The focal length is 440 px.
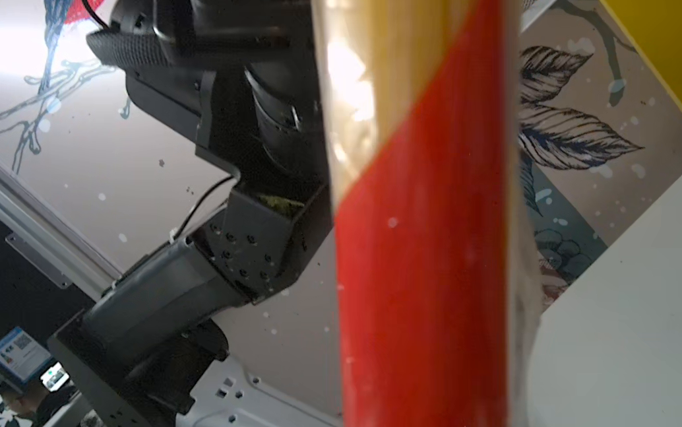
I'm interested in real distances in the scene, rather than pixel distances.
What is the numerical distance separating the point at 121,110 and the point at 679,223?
0.773 meters

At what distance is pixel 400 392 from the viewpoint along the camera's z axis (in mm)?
52

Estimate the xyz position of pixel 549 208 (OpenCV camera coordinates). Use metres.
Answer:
(0.330, -0.005, 0.662)

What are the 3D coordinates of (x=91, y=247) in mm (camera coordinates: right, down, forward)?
(-348, 39, 732)

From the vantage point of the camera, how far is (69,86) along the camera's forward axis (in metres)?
0.678

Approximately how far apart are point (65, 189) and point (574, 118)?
75.0 cm

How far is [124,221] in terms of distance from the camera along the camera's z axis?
2.366 ft

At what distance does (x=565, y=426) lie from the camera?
486 millimetres

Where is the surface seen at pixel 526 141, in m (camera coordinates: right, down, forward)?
(0.287, -0.103, 0.640)

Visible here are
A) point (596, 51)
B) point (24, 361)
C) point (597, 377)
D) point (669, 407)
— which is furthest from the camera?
point (24, 361)

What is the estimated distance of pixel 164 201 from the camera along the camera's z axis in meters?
0.710

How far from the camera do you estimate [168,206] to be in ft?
2.334

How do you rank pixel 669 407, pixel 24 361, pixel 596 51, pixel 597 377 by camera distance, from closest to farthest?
pixel 669 407 → pixel 597 377 → pixel 596 51 → pixel 24 361

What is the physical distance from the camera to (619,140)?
0.622 meters

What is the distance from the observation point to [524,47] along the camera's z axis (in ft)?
1.979

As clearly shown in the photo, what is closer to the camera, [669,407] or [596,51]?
[669,407]

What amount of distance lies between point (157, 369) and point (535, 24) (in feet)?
1.967

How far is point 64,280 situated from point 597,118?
88.5cm

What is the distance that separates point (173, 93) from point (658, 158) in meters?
0.696

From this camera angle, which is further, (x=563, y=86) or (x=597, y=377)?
(x=563, y=86)

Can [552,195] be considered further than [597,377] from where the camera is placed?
Yes

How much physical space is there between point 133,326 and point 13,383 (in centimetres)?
52.3

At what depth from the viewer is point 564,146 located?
63.5 centimetres
